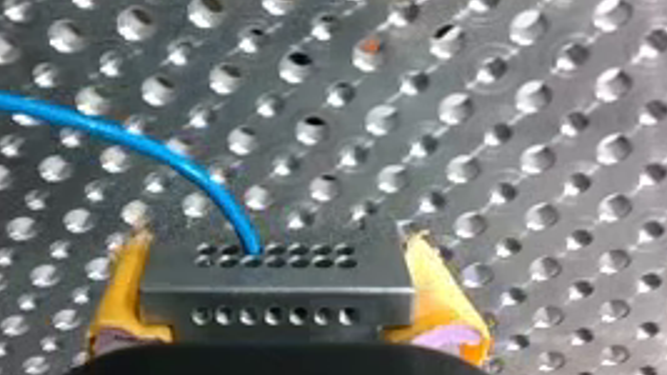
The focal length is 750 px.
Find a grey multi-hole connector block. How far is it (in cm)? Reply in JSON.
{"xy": [323, 288], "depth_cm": 11.3}
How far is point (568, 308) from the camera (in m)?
0.239
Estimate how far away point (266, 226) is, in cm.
23.4
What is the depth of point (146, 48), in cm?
20.5
